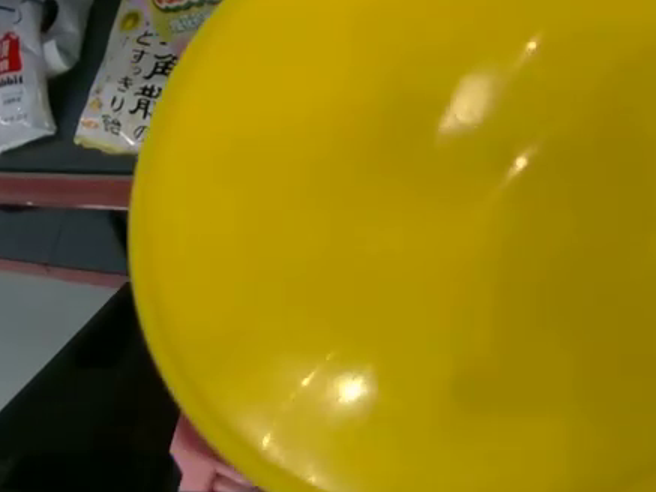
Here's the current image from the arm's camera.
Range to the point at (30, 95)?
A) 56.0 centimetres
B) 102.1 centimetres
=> A
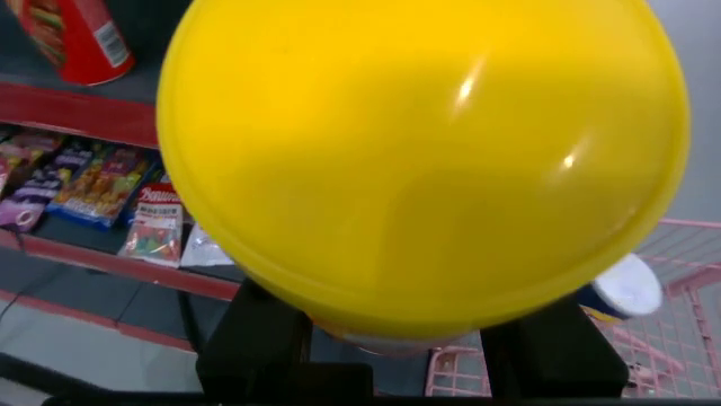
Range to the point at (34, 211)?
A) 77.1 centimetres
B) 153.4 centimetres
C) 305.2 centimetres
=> A
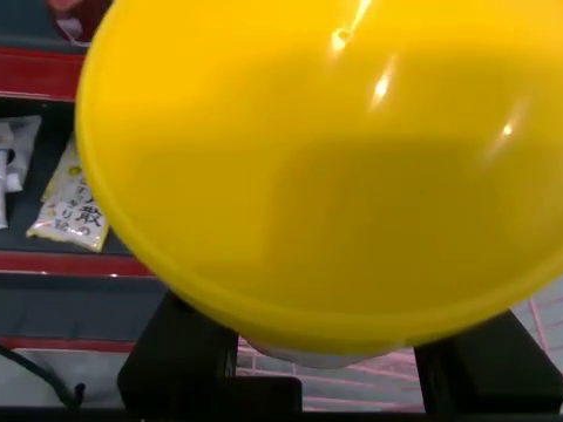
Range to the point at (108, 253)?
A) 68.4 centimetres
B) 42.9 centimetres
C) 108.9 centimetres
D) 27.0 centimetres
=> A
